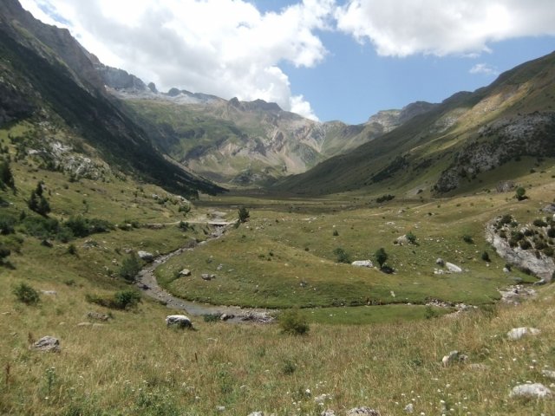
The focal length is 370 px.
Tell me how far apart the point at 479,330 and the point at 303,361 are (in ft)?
25.0

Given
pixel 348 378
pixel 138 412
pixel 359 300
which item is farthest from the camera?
pixel 359 300

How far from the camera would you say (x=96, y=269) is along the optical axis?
194 ft

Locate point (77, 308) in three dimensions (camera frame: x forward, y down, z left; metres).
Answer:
(30.08, 8.12, 16.07)

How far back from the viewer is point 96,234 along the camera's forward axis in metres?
77.4

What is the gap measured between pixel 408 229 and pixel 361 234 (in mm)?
9115

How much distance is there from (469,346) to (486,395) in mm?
4703

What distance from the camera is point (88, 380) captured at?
1139cm

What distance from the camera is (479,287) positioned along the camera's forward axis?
52.2m

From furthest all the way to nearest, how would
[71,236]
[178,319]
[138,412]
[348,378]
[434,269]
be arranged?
[71,236], [434,269], [178,319], [348,378], [138,412]

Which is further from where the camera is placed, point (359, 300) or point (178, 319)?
point (359, 300)

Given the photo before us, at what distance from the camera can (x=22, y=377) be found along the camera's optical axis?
10.3m

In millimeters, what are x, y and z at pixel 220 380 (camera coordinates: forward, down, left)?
(14023, 6484, 2129)

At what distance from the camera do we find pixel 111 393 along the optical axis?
424 inches

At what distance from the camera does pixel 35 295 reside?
2766 cm

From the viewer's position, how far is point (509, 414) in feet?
26.5

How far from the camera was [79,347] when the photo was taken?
16.2 metres

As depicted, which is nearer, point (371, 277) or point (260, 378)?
point (260, 378)

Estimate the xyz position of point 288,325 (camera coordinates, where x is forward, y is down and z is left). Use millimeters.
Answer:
(29797, 9358, -863)

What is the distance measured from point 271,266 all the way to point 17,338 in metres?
44.0

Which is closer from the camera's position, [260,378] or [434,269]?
[260,378]

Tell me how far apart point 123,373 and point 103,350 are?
4.49 metres

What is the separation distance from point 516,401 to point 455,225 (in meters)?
69.8
